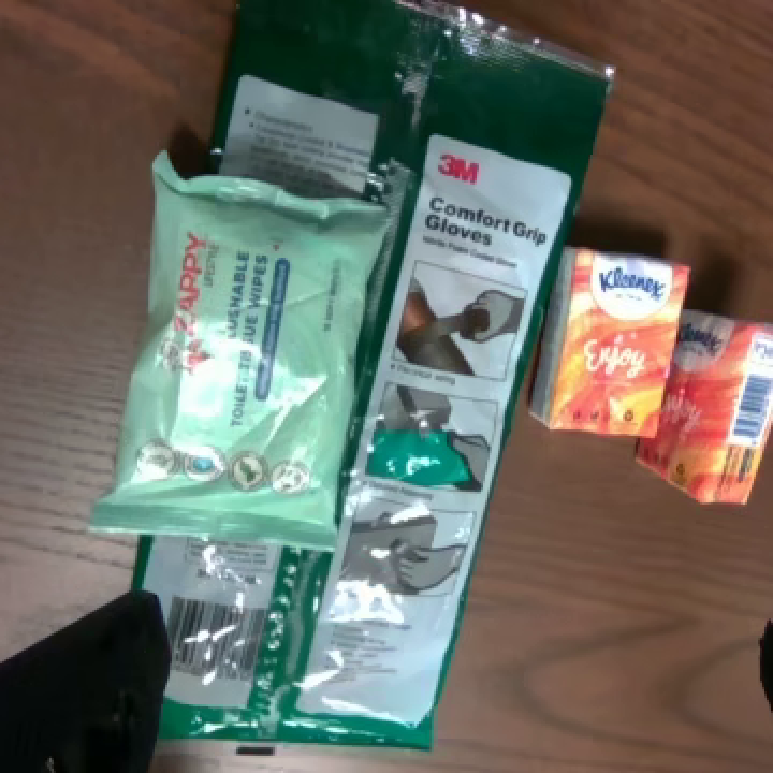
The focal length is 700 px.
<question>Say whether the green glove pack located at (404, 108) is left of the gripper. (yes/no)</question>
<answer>Yes</answer>
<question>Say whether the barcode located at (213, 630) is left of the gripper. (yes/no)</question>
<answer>Yes</answer>
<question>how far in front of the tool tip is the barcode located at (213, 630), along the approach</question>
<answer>Approximately 13.3 cm</answer>
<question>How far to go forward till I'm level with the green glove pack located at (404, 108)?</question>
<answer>Approximately 20.2 cm</answer>
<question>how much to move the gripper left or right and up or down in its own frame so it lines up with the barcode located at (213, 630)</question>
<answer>Left 9.7 cm, then down 13.4 cm</answer>
